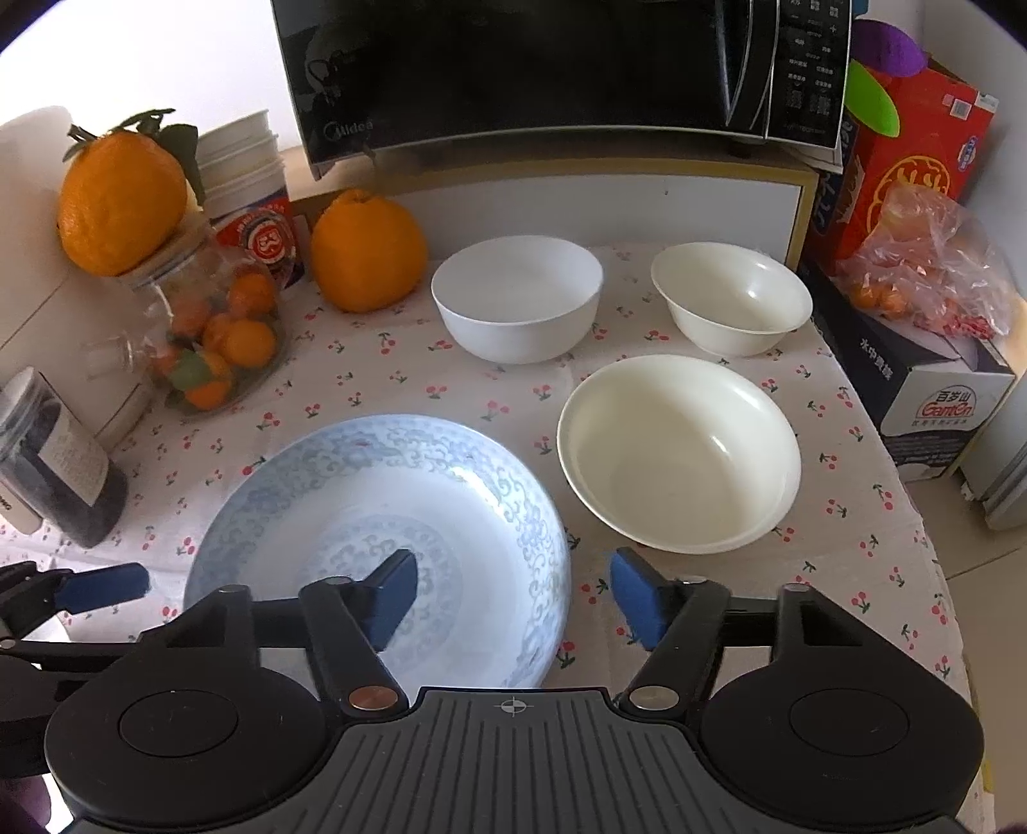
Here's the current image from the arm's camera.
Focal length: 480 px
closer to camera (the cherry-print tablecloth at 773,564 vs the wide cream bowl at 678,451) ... The cherry-print tablecloth
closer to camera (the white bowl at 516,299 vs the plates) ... The plates
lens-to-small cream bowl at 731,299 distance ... 325 mm
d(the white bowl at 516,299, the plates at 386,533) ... 199 mm
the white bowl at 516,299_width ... 103 mm
